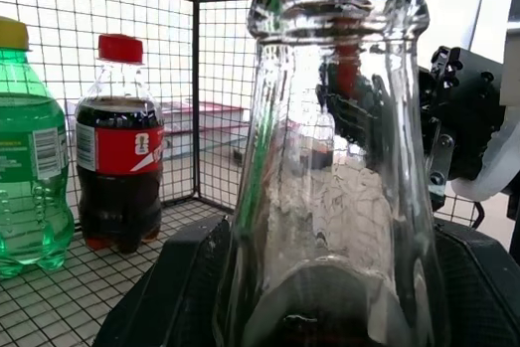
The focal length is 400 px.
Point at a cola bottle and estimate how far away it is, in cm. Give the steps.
Pixel: (118, 114)
Edges: (119, 35), (119, 249)
Apparent size = 249 − 35 = 214 px
True size ≈ 16.3 cm
Depth = focal length × true size / apparent size = 400 × 16.3 / 214 = 30.5 cm
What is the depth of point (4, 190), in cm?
23.3
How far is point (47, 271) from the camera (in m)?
0.281
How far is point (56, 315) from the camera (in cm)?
23.8
